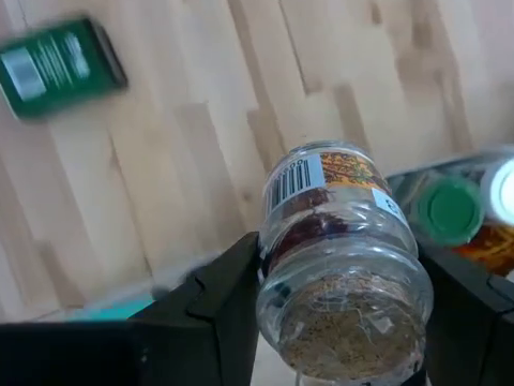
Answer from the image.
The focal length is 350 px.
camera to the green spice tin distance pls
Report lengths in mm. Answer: 265 millimeters from the camera.
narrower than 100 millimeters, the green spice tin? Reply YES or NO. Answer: YES
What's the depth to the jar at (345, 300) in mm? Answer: Its depth is about 68 millimeters.
